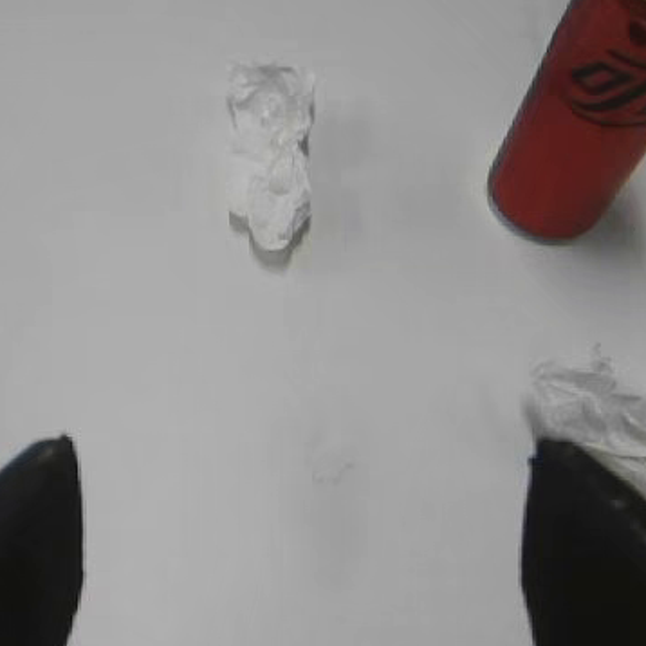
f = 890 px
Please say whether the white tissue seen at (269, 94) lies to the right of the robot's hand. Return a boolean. False
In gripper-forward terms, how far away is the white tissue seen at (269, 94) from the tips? Approx. 32 centimeters.
